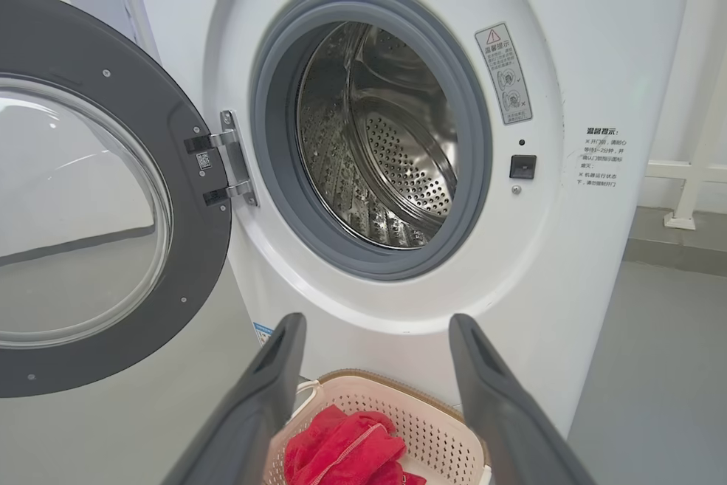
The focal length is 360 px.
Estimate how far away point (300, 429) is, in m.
0.510
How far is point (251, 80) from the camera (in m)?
0.438
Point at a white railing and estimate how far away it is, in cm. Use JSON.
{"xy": [694, 172], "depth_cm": 82.8}
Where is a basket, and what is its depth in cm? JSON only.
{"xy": [445, 458], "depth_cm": 49.7}
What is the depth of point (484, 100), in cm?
31.8
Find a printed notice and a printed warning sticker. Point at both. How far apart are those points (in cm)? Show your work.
Printed notice: pixel (603, 148), depth: about 27.2 cm
Printed warning sticker: pixel (494, 41), depth: about 28.9 cm
Difference in the image plane: about 12.0 cm
Depth difference = 28.9 - 27.2 = 1.7 cm
Total distance = sqrt(difference in the image plane^2 + depth difference^2) = sqrt(12.0^2 + 1.7^2) = 12.1 cm
